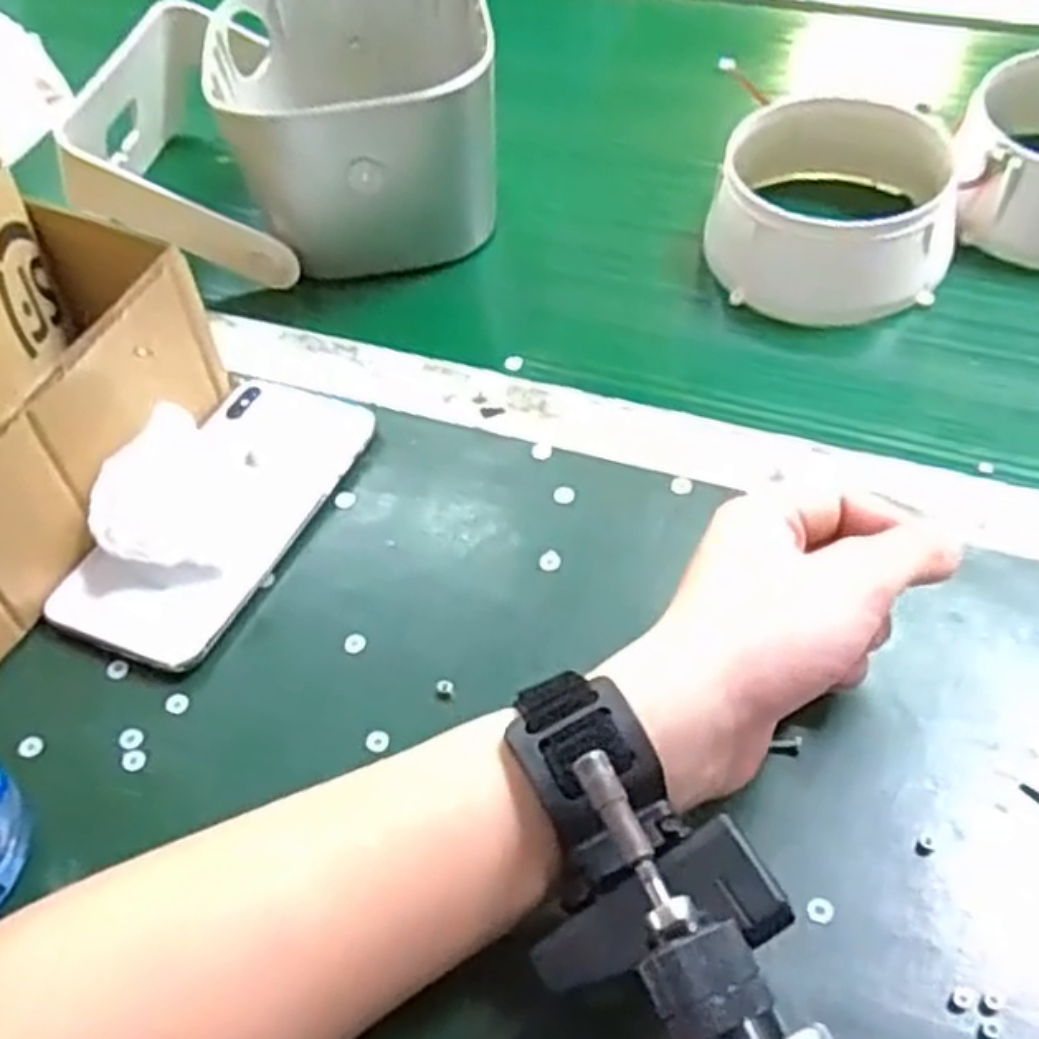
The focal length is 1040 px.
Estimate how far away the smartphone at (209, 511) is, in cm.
45.7
